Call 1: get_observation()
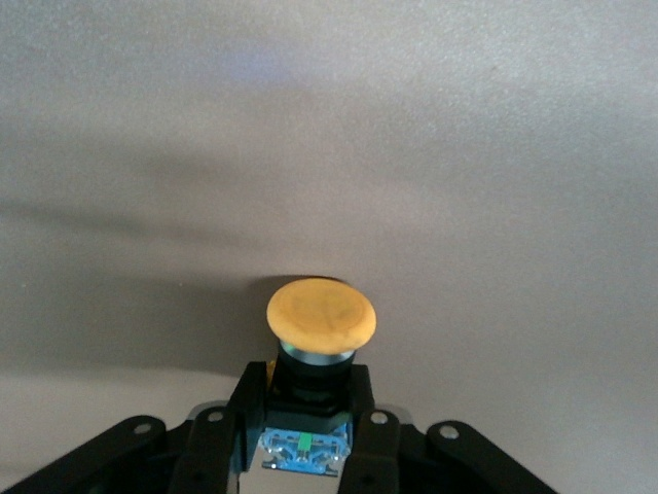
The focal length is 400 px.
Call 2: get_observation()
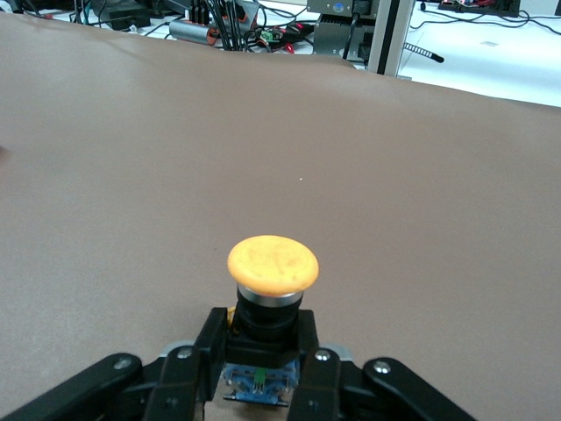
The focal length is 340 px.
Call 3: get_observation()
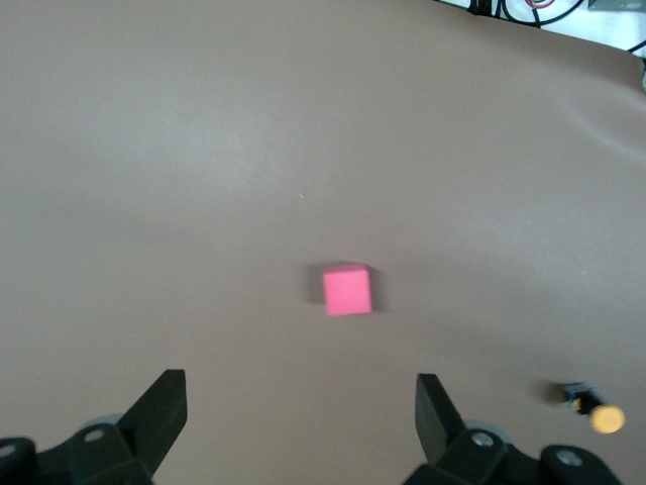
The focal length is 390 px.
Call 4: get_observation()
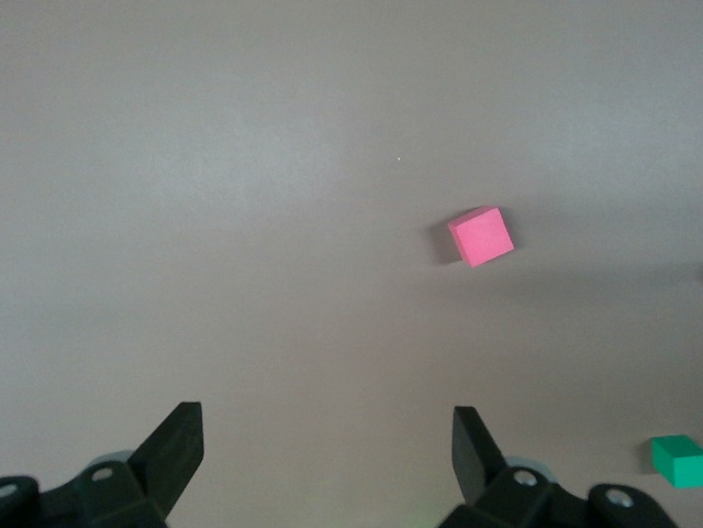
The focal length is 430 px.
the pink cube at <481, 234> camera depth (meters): 0.55
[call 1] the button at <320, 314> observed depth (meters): 0.14
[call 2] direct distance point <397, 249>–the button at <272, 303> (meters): 0.15
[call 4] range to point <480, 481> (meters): 0.12
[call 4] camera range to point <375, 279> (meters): 0.63
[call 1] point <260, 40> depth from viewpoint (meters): 0.12
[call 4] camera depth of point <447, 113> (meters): 0.58
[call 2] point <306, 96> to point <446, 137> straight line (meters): 0.18
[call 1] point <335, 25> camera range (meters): 0.12
